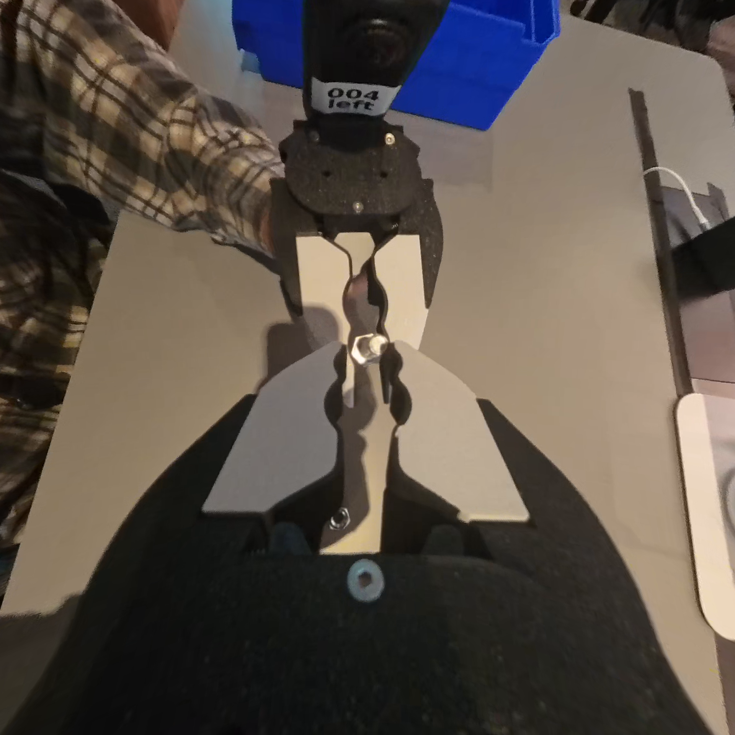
How far into the scene is the bolt at <368, 349>, counting from the camera in m? Just the number.
=> 0.155
I'd like the distance from the camera to the spot at pixel <714, 423>. [m] Just the number.
=> 0.330
Depth to the spot at pixel <498, 305>, please. [m] Just the number.
=> 0.325
